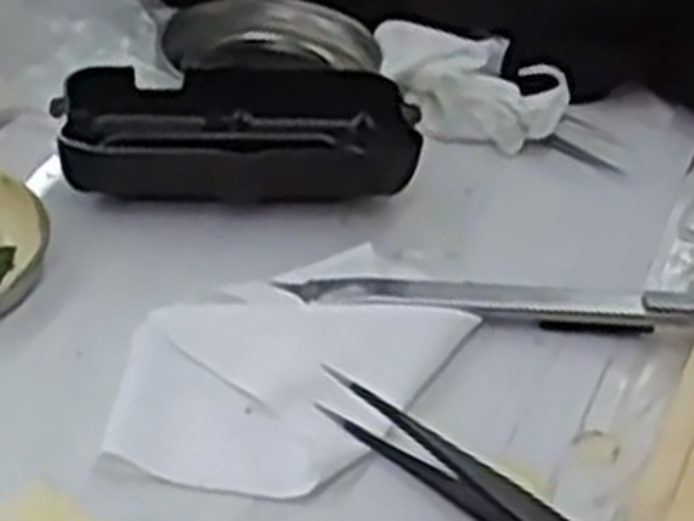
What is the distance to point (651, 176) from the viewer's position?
48.0cm

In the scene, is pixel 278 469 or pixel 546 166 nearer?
pixel 278 469

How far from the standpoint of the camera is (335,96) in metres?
0.461

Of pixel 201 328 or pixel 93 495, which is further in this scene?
pixel 201 328

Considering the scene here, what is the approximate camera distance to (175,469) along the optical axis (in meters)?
0.341

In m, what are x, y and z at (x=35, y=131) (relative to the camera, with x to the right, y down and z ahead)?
(-0.101, -0.042, 0.452)

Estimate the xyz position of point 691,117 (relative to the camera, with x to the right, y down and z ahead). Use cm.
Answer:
(12.3, -5.1, 52.0)

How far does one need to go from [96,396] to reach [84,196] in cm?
8.7

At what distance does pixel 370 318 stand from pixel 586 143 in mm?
127

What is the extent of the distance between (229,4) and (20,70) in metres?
0.095

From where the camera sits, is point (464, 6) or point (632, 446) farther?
point (464, 6)

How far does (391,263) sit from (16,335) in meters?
0.112

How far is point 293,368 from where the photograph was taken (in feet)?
1.222

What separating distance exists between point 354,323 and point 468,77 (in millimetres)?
133

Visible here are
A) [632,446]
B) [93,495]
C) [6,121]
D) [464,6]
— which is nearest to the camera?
[93,495]

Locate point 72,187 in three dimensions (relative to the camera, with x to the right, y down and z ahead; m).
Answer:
(-0.084, -0.022, 0.424)

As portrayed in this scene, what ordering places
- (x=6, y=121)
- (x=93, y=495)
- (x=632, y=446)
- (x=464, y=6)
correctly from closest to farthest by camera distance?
1. (x=93, y=495)
2. (x=632, y=446)
3. (x=6, y=121)
4. (x=464, y=6)

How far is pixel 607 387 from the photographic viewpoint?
0.390 m

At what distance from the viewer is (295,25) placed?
0.528 meters

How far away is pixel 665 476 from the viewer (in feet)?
1.179

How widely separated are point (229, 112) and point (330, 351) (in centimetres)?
11.3

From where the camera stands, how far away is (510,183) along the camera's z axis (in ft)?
1.544

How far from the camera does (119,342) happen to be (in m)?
0.376
